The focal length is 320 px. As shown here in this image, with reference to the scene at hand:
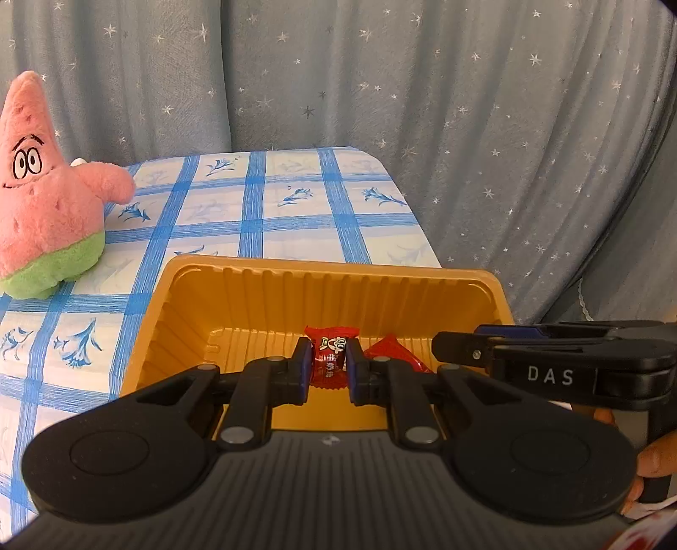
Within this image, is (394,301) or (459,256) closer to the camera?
(394,301)

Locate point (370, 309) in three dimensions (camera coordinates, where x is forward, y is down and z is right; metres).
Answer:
(0.254, 0.034, 0.033)

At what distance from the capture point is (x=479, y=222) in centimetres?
80.2

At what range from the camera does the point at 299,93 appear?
52.7 cm

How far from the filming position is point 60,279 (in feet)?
0.83

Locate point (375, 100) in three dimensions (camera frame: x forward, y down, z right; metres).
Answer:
(0.528, -0.313, 0.085)

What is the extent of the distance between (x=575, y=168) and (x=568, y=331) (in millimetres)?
882

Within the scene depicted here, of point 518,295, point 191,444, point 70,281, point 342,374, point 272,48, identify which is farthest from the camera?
point 518,295

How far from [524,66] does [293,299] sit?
697 millimetres

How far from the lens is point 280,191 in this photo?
43.2 cm

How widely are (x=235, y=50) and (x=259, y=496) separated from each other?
60.1 cm

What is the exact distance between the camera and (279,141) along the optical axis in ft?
1.94

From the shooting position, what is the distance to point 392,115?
0.55 metres

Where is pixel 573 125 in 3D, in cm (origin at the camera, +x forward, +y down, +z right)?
(63.0, -40.5, 69.5)

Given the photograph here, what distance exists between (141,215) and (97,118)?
34.4cm

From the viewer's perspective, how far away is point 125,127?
1.707ft

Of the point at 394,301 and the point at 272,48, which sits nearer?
the point at 394,301

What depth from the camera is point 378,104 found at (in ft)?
1.75

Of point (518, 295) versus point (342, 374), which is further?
point (518, 295)

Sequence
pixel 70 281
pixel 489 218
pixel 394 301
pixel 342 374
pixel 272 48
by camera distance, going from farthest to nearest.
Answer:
pixel 489 218, pixel 272 48, pixel 70 281, pixel 394 301, pixel 342 374

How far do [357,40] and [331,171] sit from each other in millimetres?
250

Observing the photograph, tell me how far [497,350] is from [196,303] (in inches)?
8.65

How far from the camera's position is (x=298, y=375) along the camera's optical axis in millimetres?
99
